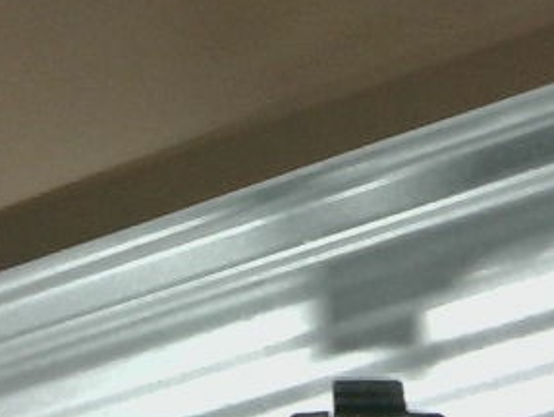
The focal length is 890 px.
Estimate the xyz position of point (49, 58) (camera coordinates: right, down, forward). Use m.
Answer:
(-0.044, -0.029, 0.171)

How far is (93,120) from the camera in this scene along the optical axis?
0.173 m

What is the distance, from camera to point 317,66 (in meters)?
0.164

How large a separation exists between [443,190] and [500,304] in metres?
0.025

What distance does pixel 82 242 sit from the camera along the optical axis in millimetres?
179

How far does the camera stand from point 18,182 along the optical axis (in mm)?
178

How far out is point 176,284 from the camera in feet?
0.578

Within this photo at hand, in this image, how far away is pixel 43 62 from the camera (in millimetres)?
171

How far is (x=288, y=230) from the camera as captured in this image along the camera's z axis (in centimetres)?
17.0

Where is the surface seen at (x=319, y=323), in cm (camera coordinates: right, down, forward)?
(0.8, 2.2, 17.5)

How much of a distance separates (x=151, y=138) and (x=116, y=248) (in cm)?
2.2

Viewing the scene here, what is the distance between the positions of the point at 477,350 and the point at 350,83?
0.185ft

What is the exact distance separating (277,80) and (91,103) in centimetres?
3.6

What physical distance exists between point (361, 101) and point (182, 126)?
3.5cm

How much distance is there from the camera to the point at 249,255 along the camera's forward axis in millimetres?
173

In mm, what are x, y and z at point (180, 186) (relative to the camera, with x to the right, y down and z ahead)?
(-19, -4, 174)

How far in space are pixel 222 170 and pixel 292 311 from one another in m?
0.030

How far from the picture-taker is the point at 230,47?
6.49 inches
